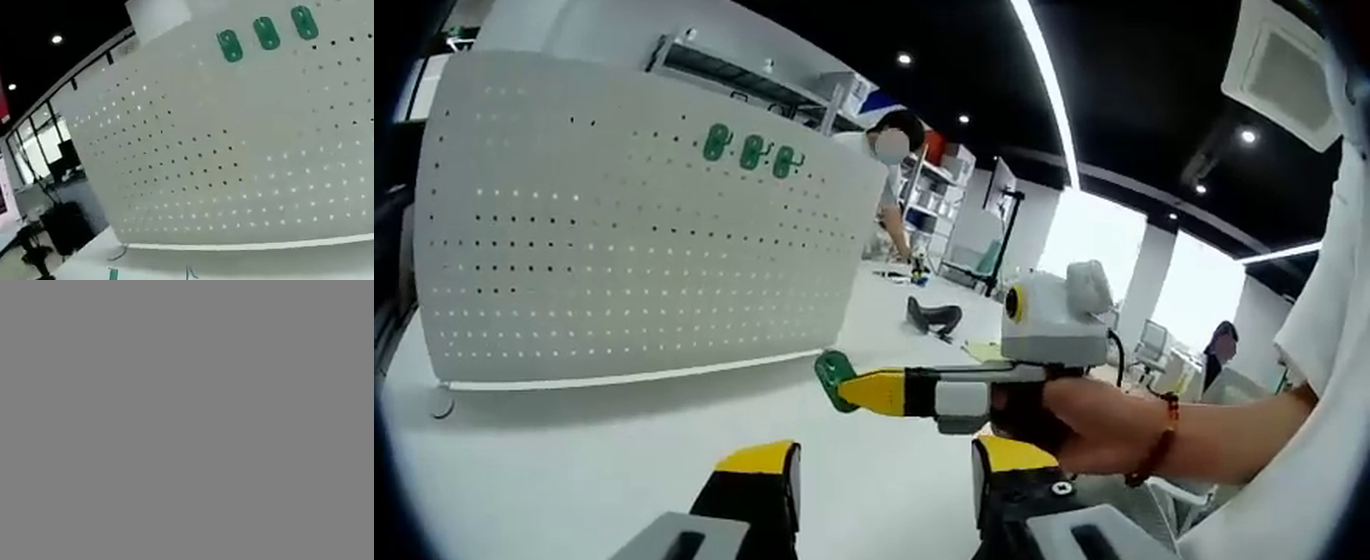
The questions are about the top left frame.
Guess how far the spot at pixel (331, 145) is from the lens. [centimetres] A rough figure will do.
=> ~29 cm.
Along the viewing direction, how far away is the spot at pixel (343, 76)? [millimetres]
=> ~264 mm.
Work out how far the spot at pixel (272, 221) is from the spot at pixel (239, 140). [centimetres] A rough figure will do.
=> ~14 cm.
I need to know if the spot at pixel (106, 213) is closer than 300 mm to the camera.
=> No.
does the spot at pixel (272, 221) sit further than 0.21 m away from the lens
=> Yes.
